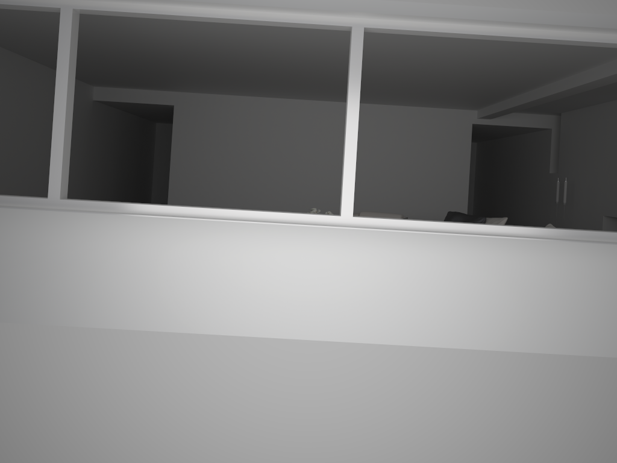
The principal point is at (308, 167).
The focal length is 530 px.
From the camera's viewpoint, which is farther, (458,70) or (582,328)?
(458,70)

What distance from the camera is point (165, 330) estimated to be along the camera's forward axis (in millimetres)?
3827

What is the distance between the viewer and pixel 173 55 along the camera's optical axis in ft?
20.4

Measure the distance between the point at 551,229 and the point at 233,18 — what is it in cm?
256

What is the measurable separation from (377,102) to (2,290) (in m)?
6.50

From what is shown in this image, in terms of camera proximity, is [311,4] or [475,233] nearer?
[475,233]

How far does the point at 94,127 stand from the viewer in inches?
368

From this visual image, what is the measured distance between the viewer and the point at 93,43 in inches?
230

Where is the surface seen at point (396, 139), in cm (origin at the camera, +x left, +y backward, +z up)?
(-154, -925, 49)

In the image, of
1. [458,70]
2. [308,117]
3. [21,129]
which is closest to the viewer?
[458,70]

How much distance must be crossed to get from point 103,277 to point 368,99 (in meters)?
5.81

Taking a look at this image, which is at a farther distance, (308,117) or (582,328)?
(308,117)

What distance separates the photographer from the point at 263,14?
11.6ft

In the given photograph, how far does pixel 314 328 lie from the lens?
12.6 ft

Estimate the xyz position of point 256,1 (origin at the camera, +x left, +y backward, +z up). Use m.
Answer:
(0.38, -3.87, 1.21)

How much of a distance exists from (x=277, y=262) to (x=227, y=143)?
18.4 feet

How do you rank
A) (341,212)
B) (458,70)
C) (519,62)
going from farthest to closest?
1. (458,70)
2. (519,62)
3. (341,212)

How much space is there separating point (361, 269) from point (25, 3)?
293 centimetres

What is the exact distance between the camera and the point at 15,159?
6.84 metres

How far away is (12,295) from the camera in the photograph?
150 inches

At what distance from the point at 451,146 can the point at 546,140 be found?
5.79ft

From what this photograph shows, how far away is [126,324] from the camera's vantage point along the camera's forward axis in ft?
12.6

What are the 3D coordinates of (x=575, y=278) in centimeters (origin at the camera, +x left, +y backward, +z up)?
(-195, -387, -81)
